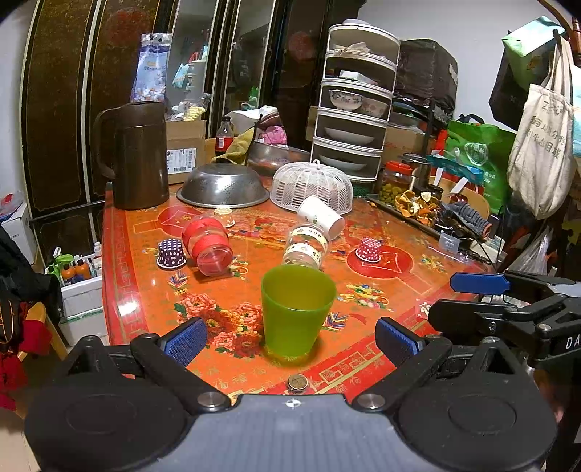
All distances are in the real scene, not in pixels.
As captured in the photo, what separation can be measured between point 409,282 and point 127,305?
44.8 centimetres

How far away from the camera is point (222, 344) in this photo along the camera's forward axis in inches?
11.24

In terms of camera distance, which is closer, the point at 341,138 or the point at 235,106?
the point at 341,138

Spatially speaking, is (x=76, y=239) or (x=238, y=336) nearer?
(x=238, y=336)

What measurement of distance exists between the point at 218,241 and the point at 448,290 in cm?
40.6

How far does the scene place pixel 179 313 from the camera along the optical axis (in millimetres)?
314

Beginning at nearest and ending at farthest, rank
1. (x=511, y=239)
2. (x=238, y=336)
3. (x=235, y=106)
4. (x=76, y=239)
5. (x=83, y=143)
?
1. (x=238, y=336)
2. (x=511, y=239)
3. (x=83, y=143)
4. (x=76, y=239)
5. (x=235, y=106)

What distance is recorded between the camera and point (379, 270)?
1.536 feet

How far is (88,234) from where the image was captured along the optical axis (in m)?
1.014

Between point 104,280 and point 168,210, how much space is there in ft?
0.912

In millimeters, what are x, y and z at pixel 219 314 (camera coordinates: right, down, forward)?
(-89, 73, 326)

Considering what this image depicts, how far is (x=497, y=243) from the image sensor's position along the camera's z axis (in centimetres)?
61.3

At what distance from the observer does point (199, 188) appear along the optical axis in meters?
0.622

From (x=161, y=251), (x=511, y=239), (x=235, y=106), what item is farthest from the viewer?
(x=235, y=106)

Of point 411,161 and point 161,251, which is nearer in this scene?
point 161,251

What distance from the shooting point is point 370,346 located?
1.016ft

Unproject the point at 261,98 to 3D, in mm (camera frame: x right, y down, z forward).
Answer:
(-154, -830, 1250)

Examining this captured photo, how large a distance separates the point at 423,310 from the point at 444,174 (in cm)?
91.6

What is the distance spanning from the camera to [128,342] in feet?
0.848

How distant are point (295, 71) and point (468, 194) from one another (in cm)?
113.6

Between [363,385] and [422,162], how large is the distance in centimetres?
73.4

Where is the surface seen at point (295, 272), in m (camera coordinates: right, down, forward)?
(0.005, 0.017, 0.283)

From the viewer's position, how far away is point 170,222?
0.526m
